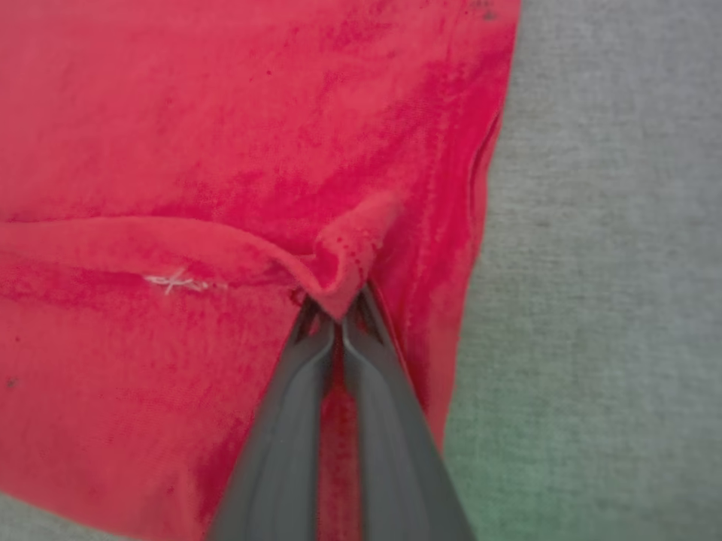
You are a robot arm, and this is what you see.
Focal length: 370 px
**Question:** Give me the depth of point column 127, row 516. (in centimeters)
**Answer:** Depth: 9.6 centimeters.

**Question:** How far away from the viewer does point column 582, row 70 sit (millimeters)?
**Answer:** Approximately 116 millimeters.

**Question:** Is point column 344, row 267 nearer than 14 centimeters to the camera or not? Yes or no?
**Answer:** Yes

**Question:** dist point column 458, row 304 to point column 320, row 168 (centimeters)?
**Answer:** 5.7 centimeters

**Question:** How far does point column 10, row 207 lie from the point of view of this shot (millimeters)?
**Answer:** 118 millimeters, roughly.

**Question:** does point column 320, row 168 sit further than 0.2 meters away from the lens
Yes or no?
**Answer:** No

